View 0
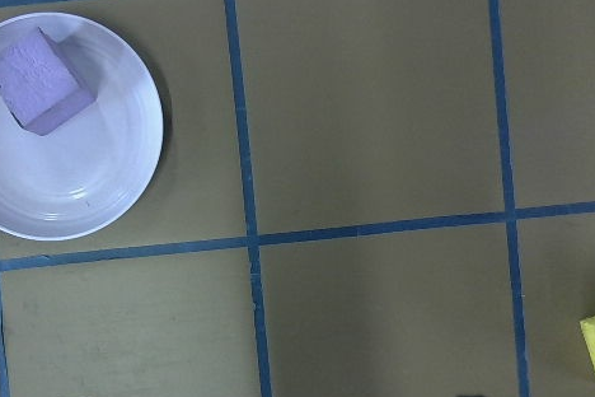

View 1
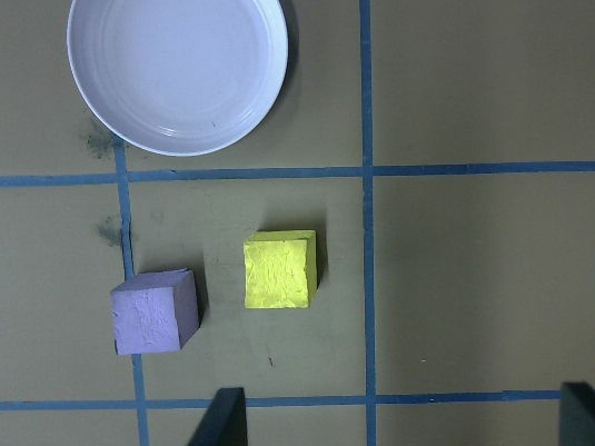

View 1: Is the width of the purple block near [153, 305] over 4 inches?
No.
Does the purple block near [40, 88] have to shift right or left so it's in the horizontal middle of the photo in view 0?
Right.
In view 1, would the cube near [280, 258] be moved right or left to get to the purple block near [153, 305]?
Left.
